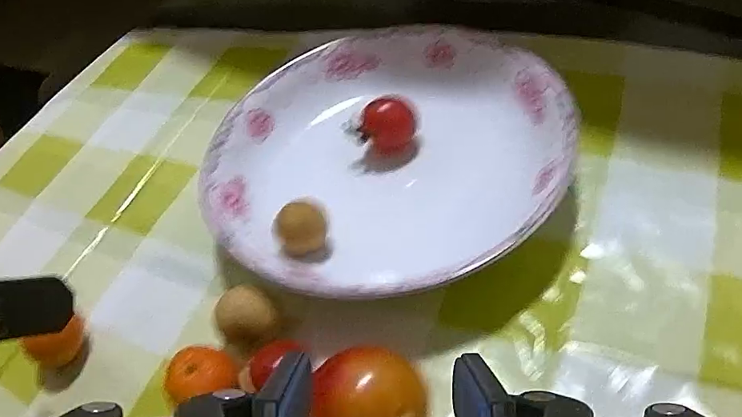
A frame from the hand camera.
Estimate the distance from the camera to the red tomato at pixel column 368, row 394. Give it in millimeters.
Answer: 194 mm
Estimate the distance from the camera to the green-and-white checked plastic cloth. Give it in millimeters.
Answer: 234 mm
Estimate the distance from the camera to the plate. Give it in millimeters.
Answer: 278 mm
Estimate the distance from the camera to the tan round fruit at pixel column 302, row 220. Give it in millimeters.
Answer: 263 mm
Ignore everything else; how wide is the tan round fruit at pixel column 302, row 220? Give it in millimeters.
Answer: 23 mm
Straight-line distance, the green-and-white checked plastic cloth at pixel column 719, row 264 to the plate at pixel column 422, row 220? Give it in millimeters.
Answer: 140 mm
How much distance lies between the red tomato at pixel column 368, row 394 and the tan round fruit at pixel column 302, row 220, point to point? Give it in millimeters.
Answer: 96 mm
